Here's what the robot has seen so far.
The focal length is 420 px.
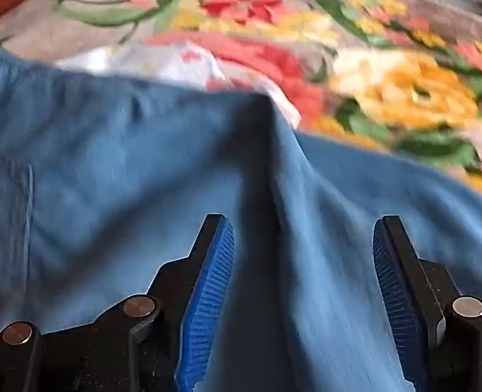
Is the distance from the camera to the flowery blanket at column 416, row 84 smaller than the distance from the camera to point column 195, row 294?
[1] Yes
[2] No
2
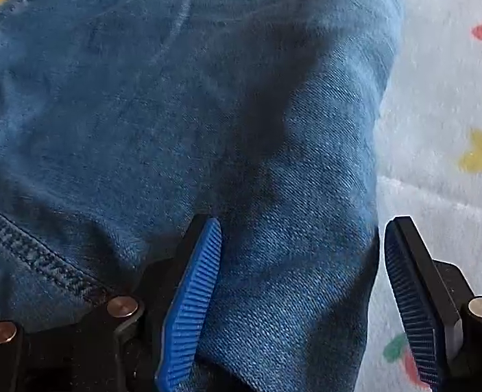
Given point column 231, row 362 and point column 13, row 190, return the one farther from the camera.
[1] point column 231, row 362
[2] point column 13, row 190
2
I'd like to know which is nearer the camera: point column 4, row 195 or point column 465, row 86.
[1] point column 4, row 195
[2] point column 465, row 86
2
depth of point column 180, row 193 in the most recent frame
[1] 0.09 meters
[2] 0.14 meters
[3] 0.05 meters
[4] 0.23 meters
2
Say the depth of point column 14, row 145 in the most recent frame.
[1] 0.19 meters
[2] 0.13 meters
1
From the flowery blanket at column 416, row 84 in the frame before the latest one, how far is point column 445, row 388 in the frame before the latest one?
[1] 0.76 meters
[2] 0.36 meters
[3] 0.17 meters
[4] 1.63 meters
1
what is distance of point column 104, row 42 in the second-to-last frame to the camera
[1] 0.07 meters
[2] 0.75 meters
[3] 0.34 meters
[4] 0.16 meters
2
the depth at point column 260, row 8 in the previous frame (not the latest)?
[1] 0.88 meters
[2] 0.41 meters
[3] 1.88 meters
1
